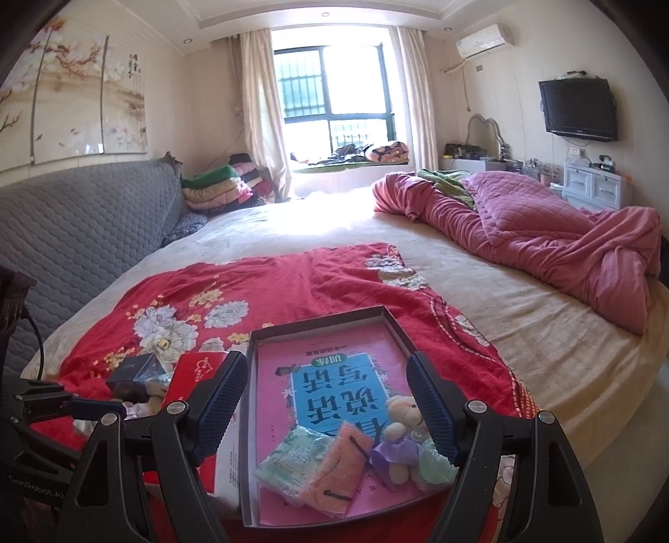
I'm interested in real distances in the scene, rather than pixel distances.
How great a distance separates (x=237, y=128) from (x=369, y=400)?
3.049m

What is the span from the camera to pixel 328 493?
17.1 cm

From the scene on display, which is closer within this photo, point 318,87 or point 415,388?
point 415,388

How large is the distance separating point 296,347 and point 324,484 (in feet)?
0.774

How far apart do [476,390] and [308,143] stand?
369.2cm

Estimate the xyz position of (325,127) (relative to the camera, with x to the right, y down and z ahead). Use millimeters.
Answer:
(-58, -2260, 3187)

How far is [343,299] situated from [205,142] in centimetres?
289.5

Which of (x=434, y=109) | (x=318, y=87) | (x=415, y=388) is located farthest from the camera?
(x=318, y=87)

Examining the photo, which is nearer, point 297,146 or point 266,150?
point 266,150

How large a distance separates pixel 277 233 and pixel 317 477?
3.258ft

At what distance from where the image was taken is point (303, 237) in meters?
0.963

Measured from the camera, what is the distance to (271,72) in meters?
2.059

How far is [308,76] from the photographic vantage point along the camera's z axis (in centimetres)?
278.9

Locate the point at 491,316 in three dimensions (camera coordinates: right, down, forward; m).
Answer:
(0.289, 0.055, 0.394)

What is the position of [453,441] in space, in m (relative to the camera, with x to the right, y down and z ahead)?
(0.038, 0.048, 0.062)

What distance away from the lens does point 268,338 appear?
0.407 m

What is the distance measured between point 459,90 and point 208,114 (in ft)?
10.338

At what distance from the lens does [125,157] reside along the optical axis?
1.199m

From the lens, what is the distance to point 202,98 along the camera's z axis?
2.162 m

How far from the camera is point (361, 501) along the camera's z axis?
0.176m

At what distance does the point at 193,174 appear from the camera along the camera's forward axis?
238.2 centimetres

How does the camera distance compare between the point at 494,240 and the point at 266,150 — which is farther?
the point at 266,150

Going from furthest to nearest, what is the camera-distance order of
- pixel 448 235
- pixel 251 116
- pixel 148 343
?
1. pixel 251 116
2. pixel 448 235
3. pixel 148 343
